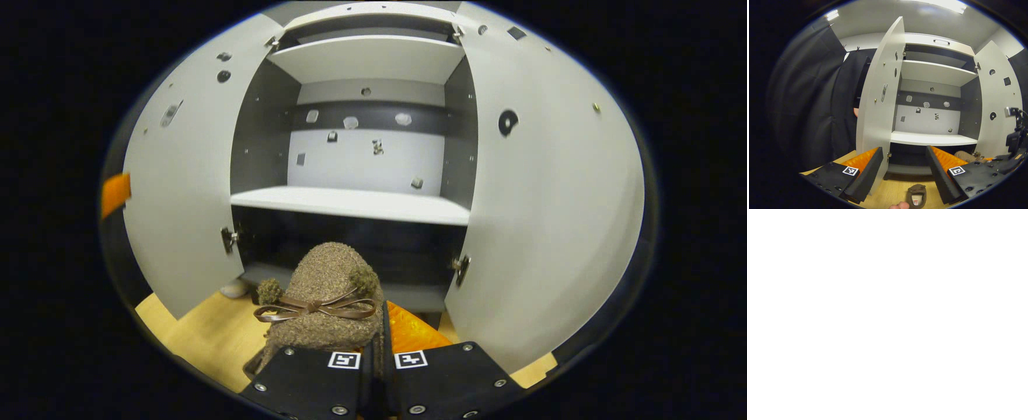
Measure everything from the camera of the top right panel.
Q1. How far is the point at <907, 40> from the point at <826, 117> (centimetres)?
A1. ~108.3 centimetres

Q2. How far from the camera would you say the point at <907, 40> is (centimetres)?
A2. ~49.1 centimetres

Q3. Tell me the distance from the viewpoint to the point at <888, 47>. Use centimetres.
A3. ~21.9 centimetres

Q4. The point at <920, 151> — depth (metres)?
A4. ~0.601 metres

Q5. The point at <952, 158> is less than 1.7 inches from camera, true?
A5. no

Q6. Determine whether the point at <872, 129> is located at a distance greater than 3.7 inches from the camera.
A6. yes

